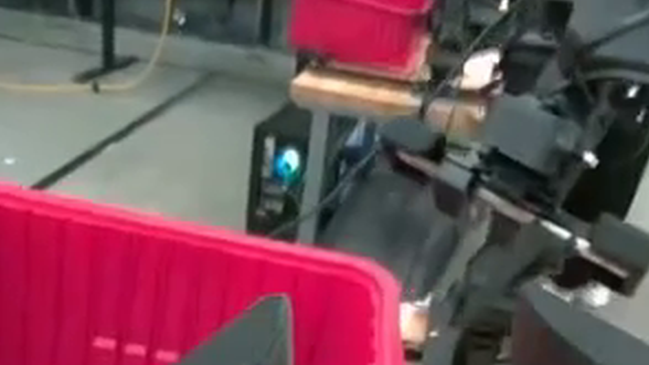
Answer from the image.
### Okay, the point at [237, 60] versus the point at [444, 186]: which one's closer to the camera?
point at [444, 186]

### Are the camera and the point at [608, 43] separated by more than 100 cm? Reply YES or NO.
NO

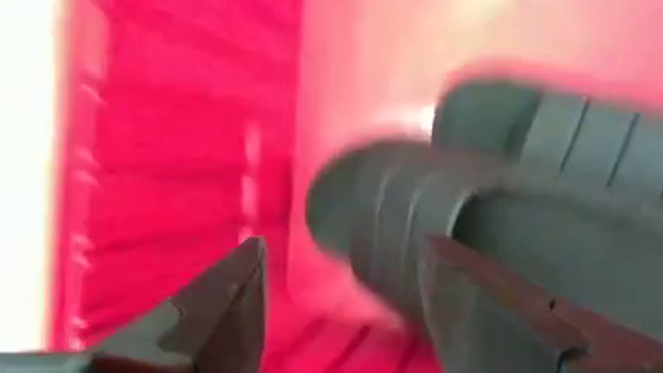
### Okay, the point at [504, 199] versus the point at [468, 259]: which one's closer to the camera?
point at [468, 259]

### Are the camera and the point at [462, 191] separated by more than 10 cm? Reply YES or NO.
YES

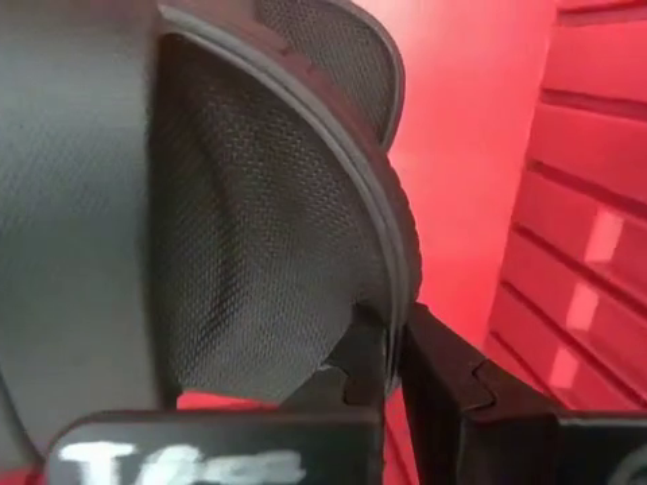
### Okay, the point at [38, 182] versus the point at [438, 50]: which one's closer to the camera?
point at [38, 182]

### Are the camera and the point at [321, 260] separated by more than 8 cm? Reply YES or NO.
YES

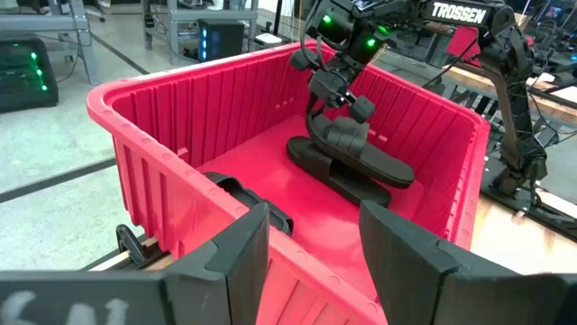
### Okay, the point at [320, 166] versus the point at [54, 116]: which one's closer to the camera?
point at [320, 166]

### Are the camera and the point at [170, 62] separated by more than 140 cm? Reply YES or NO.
YES

